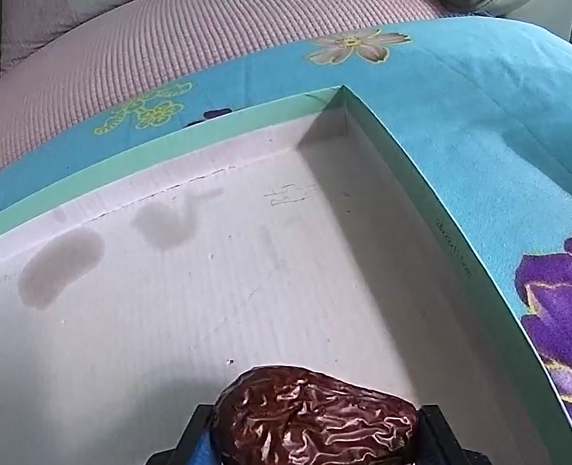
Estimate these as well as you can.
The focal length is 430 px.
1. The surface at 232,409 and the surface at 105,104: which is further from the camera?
The surface at 105,104.
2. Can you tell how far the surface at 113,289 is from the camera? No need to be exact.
0.19 m.
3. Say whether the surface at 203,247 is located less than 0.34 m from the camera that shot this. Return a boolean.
True
